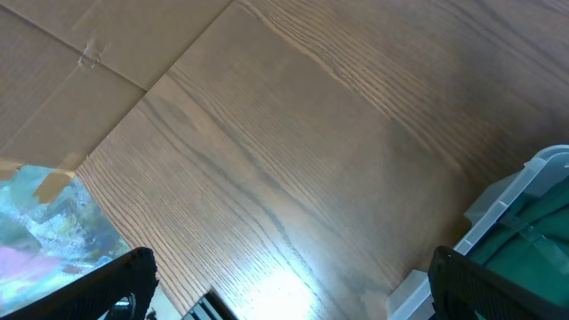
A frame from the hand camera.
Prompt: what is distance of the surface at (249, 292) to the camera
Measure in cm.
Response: 44.3

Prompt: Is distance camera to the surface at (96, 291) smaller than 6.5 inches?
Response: Yep

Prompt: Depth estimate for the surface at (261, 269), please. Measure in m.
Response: 0.446

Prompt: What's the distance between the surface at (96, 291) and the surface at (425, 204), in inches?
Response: 16.8

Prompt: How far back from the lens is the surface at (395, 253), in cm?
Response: 41.1

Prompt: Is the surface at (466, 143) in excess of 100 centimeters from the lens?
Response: Nope

